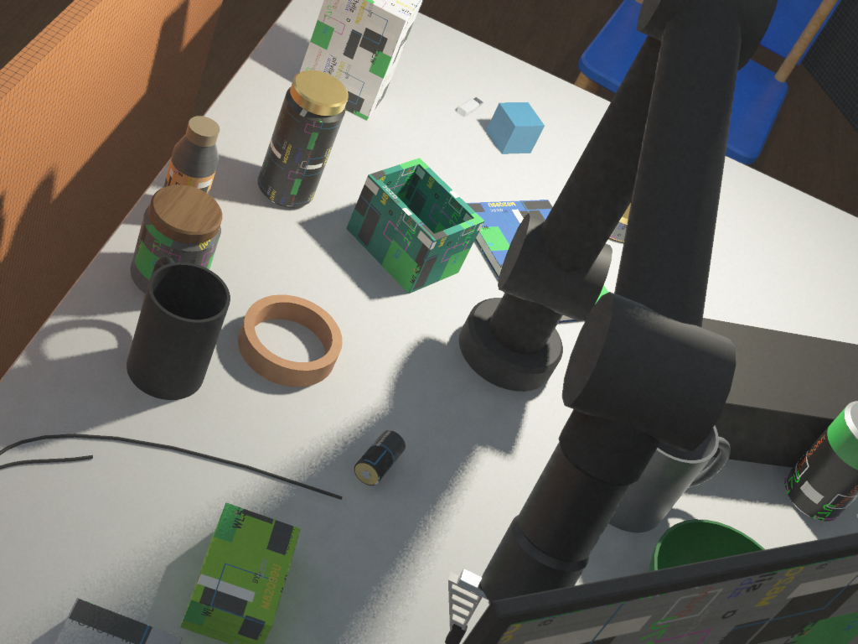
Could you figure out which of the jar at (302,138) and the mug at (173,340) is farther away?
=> jar
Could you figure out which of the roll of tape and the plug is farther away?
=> plug
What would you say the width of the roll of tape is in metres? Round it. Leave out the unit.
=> 0.1
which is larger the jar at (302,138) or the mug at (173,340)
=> jar
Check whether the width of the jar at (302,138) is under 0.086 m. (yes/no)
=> Yes.
